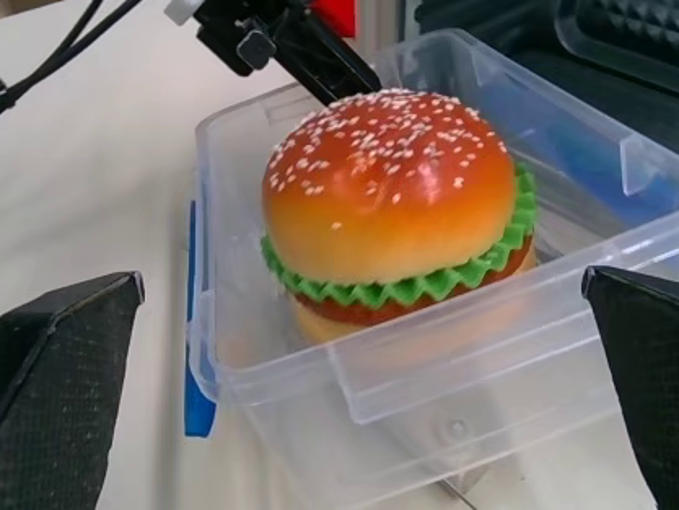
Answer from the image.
**quick check: the spot at pixel [158, 460] or the spot at pixel [275, 429] closer to cam?**
The spot at pixel [275, 429].

**Which is closer to where the photo was taken from, the spot at pixel [332, 139] or the spot at pixel [464, 328]?**
The spot at pixel [464, 328].

**Tell me the distance from the viewpoint to the spot at pixel [101, 227].**
39.1 centimeters.

**Depth of the spot at pixel [492, 209] from the viewer?**
19.5 centimeters.

**Camera distance of the spot at pixel [611, 54]?**
45.3 centimeters.

